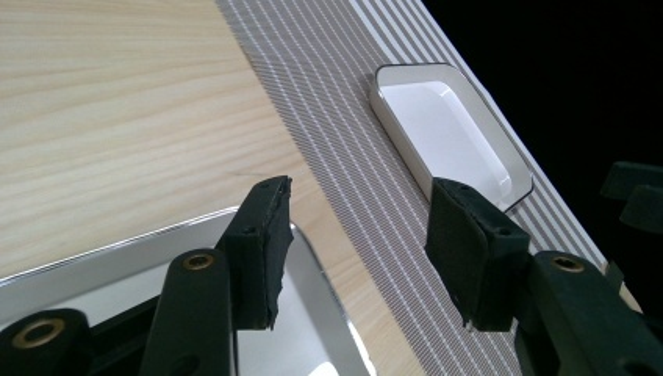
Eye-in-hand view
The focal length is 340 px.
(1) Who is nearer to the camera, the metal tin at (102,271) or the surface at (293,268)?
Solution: The metal tin at (102,271), I think.
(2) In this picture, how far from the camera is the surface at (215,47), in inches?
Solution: It's about 8.6in away.
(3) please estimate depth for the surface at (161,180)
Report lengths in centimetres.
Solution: It's about 16.4cm away.
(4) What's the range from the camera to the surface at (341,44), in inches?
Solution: The surface at (341,44) sits about 11.6in away.
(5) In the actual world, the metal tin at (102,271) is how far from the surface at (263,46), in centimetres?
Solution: Somewhere around 18.1cm.
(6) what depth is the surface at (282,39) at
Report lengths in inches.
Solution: Somewhere near 10.1in.
